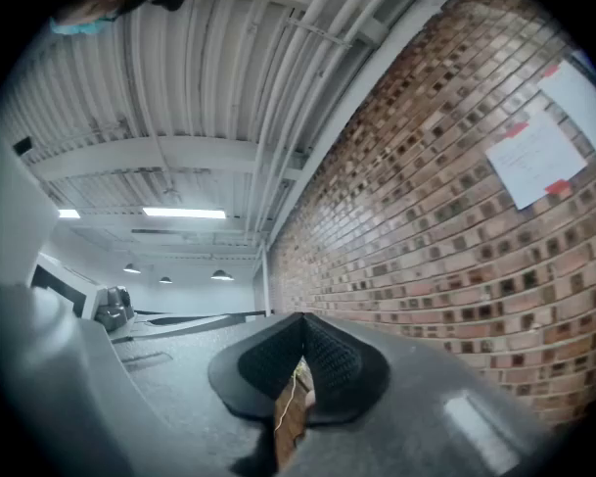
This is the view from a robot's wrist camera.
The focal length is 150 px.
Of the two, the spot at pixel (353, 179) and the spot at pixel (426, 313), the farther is the spot at pixel (353, 179).
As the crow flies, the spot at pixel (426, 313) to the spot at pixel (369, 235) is 47.3cm.
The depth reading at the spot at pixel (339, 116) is 95.1cm.
